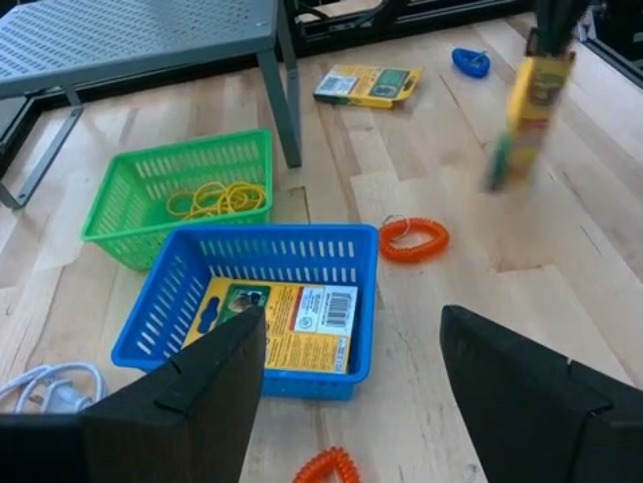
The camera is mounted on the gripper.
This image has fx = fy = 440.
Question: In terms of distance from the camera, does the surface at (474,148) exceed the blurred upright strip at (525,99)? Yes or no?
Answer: Yes.

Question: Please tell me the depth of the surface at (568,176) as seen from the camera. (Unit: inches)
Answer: Roughly 15.0 in from the viewpoint.

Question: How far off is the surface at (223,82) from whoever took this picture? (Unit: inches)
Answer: Estimated at 23.7 in.

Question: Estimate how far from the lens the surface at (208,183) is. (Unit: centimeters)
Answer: Approximately 42.1 cm.

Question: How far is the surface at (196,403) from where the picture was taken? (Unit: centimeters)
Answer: 6.0 cm from the camera.

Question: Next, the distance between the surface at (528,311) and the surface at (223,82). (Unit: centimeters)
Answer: Approximately 49.2 cm.

